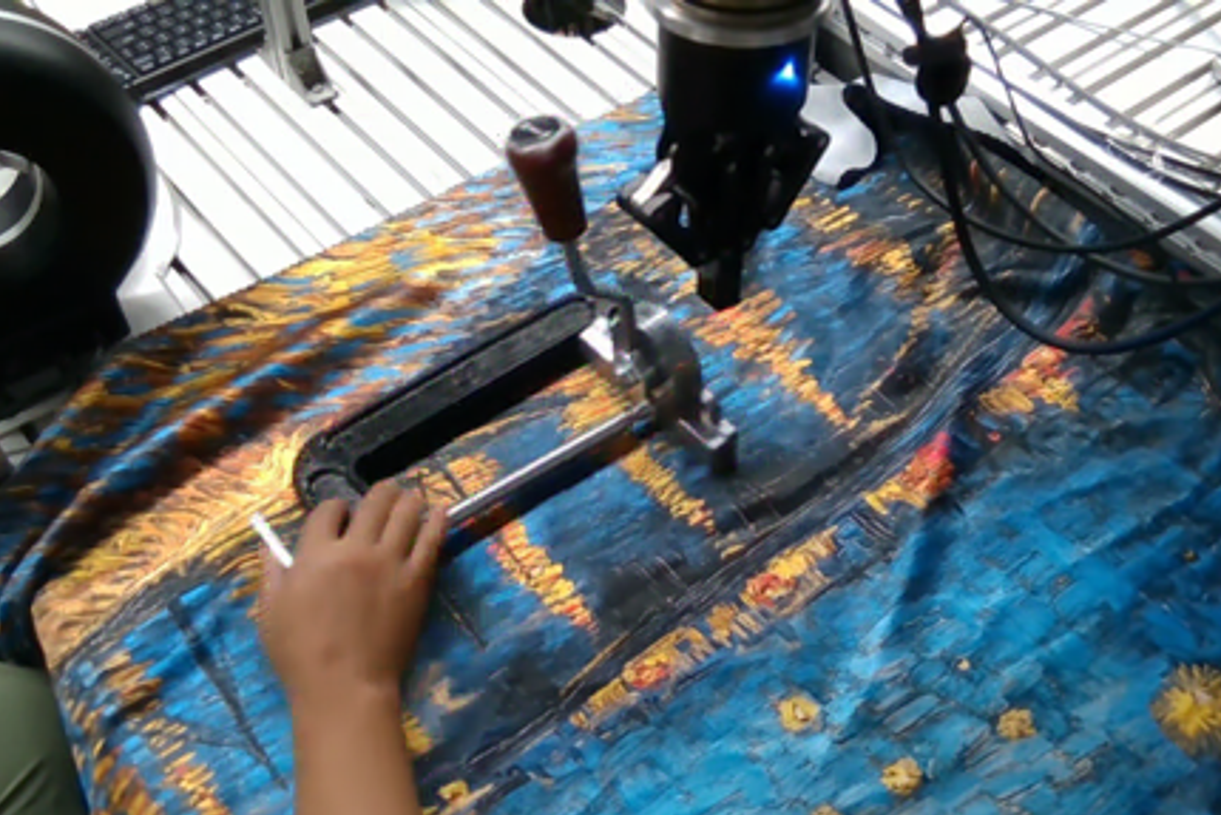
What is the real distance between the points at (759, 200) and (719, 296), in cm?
6.4
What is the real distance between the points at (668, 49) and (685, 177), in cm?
6.3
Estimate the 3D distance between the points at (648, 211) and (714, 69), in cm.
7.7
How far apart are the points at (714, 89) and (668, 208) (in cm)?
6.7
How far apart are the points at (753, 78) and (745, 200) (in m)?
0.09
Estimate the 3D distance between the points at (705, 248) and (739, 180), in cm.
3.9
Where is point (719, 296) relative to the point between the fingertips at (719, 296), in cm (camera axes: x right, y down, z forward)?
0.0, 0.2, -1.3
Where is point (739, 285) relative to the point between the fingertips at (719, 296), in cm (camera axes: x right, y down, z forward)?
1.1, -0.4, -1.3
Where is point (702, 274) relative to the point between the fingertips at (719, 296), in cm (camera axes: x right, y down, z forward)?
-1.0, -0.9, -2.2
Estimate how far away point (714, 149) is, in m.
0.65
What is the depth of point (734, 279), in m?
0.73
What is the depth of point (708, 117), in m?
0.63
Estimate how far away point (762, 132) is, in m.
0.67
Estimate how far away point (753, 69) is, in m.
0.61
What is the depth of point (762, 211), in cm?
71.3
